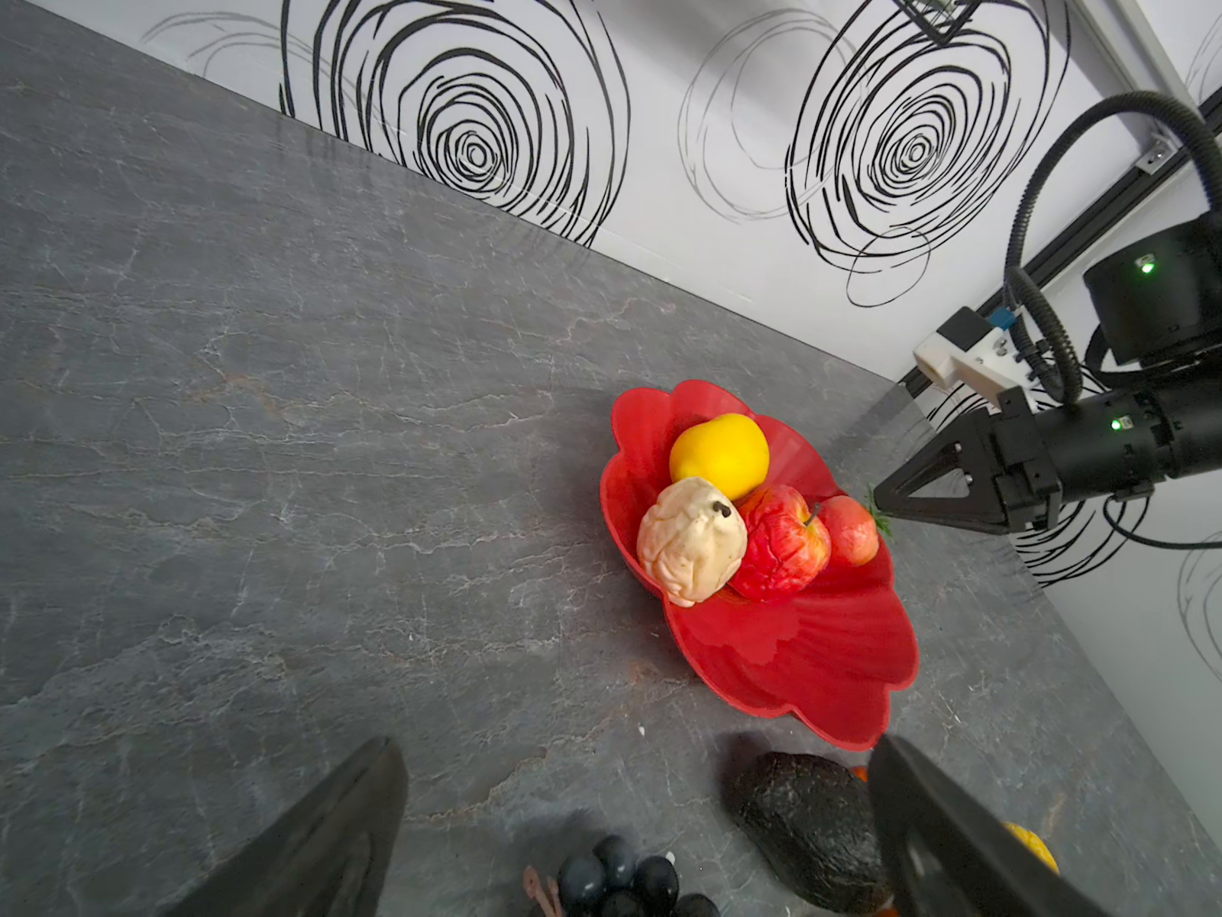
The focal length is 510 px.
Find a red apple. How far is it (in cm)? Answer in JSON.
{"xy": [789, 542], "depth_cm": 31.7}
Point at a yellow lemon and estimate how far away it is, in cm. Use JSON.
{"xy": [722, 453], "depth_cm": 34.6}
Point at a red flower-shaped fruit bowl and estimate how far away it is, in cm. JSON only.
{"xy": [814, 654], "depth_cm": 35.5}
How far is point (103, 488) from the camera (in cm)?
21.2
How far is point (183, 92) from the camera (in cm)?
37.8
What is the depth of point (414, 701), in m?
0.224
